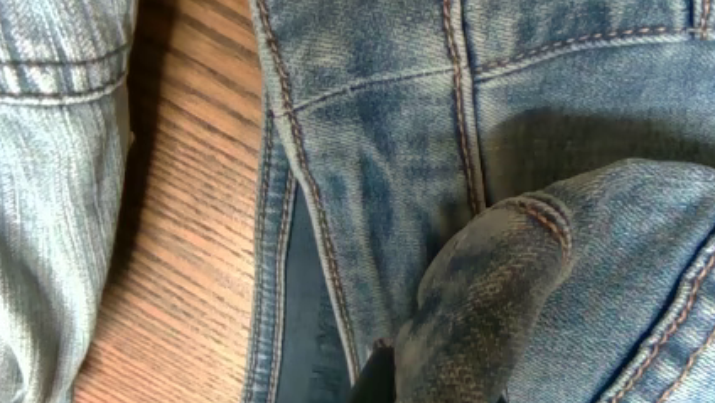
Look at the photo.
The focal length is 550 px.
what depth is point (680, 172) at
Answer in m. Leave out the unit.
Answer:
0.11
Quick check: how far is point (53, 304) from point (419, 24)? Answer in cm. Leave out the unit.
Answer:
11
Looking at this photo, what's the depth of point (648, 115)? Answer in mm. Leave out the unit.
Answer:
117
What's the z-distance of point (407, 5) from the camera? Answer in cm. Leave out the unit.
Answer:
11
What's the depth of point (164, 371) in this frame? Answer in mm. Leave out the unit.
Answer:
181
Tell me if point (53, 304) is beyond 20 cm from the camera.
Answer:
No.
